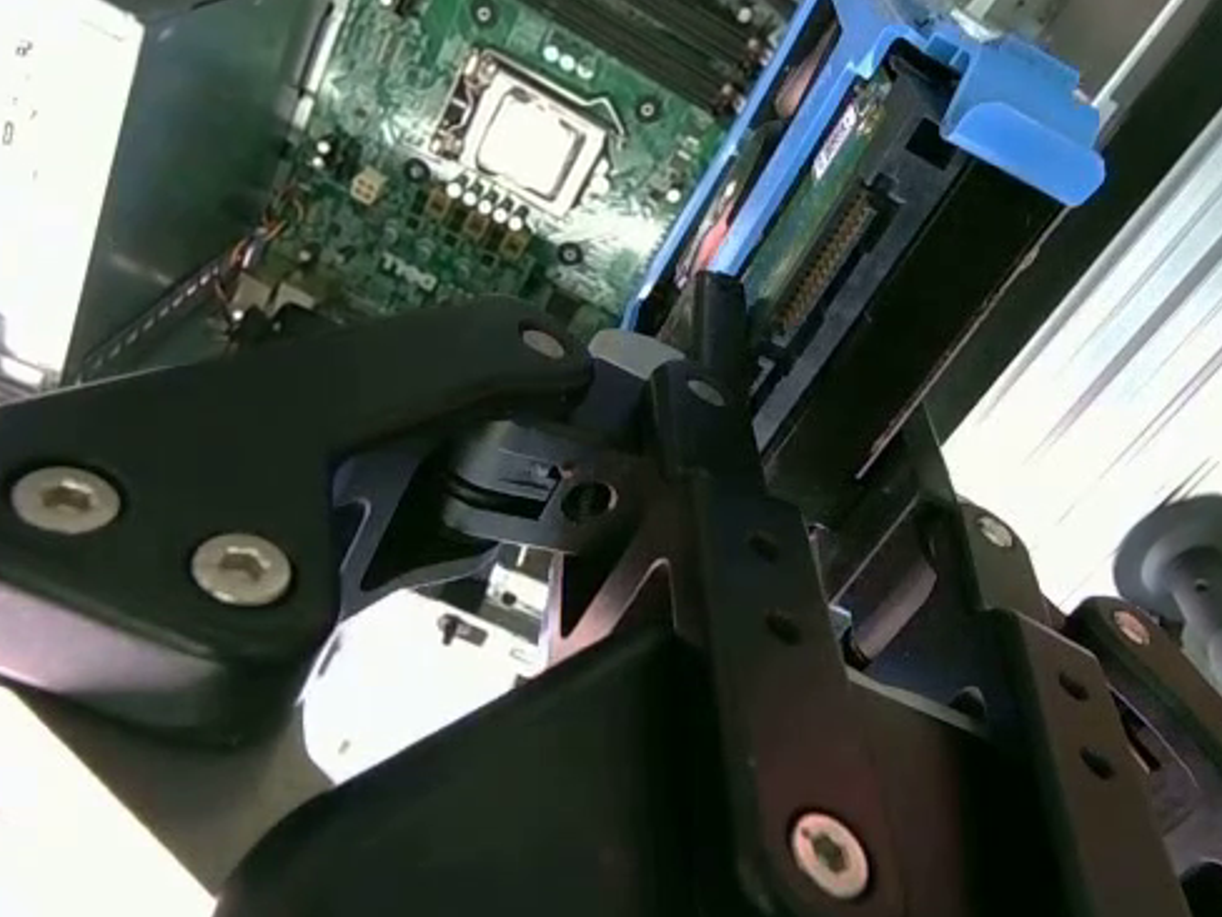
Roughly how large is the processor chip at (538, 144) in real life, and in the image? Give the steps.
Physical size ≈ 5.7 cm
Opposite edges: (468, 107), (591, 173)
Apparent size = √((591 - 468)² + (173 - 107)²) = 140 px
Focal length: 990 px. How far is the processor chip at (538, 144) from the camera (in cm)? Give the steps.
Distance = focal length · physical size / apparent size = 990 · 5.7 / 140 = 40.3 cm
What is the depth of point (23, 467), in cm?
6.7
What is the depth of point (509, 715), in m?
0.07
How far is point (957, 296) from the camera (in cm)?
12.9
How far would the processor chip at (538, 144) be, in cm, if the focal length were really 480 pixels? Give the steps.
Distance = focal length · physical size / apparent size = 480 · 5.7 / 140 = 19.5 cm
